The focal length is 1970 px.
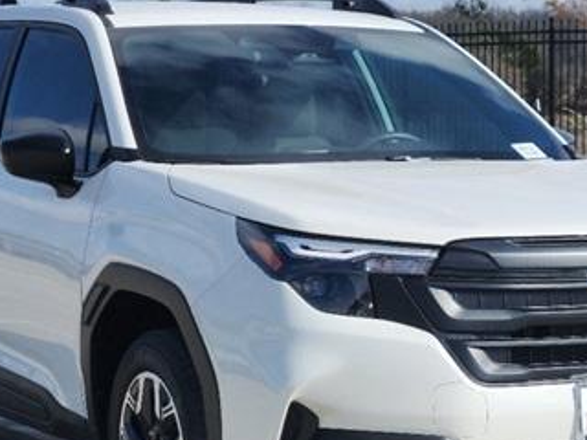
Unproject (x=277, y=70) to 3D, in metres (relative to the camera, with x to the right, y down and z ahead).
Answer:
(-0.06, -0.54, 7.15)

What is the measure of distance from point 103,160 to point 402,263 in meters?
1.51

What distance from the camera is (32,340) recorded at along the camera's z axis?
7.13 metres

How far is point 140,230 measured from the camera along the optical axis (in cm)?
634

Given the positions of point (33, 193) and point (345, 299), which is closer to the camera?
point (345, 299)

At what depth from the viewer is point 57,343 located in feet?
22.7

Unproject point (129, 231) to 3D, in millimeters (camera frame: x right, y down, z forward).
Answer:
(-533, 39, 6390)

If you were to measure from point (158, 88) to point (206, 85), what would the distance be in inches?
6.8

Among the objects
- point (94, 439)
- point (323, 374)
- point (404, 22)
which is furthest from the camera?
point (404, 22)

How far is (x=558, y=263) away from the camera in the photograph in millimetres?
5707

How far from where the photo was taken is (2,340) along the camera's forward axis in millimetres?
7388

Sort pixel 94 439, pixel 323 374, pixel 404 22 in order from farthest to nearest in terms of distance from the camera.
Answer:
pixel 404 22, pixel 94 439, pixel 323 374

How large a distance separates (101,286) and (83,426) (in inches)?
22.7

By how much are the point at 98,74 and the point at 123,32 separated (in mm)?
259

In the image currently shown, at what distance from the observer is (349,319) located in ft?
18.3

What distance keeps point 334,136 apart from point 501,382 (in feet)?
5.31

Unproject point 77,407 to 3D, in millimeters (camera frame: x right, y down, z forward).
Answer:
(-748, 652, 6813)

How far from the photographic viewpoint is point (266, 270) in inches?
224

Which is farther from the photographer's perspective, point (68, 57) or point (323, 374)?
point (68, 57)

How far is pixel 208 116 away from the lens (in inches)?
270

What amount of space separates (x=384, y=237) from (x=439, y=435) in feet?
1.93

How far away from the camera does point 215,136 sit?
6.78 metres
